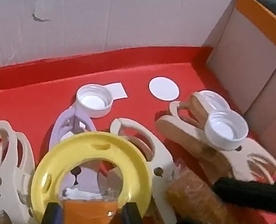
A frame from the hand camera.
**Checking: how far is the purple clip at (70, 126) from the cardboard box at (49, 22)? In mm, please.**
Close to 87 mm.

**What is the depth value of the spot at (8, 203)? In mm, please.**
The camera is 125 mm from the spot at (8, 203).

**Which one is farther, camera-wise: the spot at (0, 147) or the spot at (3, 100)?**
My answer is the spot at (3, 100).

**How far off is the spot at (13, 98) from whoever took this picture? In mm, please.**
209 mm or so.

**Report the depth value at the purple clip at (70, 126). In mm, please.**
188 mm from the camera.

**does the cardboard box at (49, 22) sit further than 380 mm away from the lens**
No.

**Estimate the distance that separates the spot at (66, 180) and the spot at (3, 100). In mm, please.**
I'd say 107 mm.

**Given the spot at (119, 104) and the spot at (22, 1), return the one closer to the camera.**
The spot at (22, 1) is closer.

